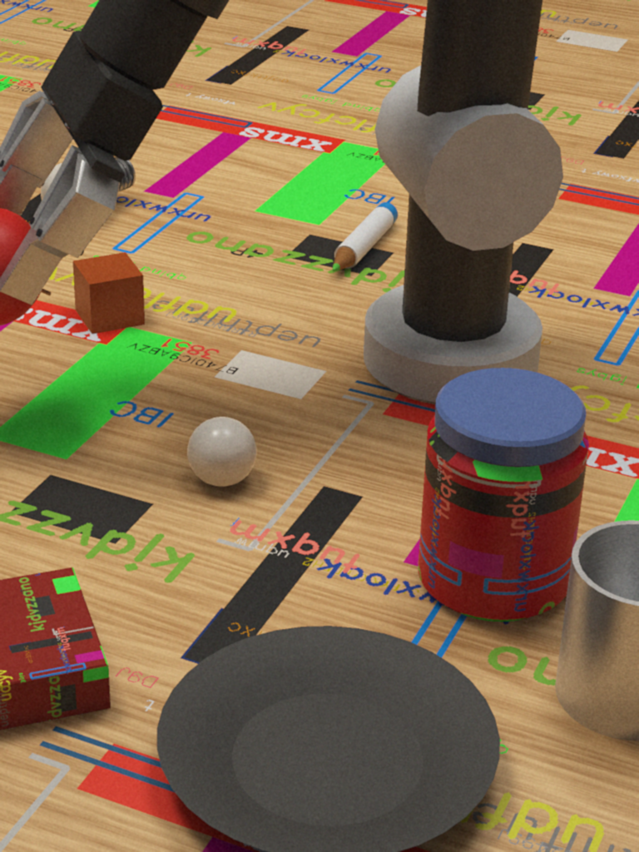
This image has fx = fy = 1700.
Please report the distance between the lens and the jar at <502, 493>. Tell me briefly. Estimated at 83.6 centimetres.
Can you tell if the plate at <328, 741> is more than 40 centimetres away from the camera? yes
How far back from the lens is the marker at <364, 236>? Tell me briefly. The marker at <364, 236> sits about 123.7 centimetres away.
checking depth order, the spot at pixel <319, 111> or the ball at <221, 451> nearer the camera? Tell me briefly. That would be the ball at <221, 451>.
